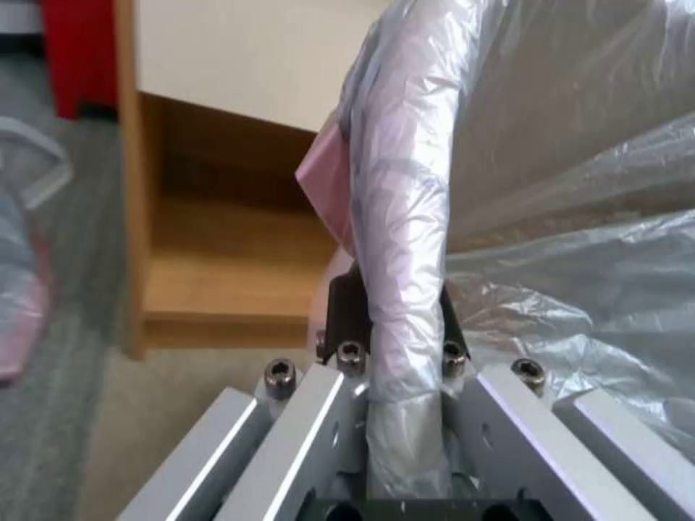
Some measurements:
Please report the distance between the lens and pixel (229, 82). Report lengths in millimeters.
320 millimeters
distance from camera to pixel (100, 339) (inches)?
17.9 inches
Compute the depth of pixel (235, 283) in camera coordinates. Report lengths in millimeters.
497 millimeters
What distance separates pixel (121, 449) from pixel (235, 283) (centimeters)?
19.5 centimeters
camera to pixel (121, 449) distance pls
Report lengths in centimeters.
39.0 centimeters
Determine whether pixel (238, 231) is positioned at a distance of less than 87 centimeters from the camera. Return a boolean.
true
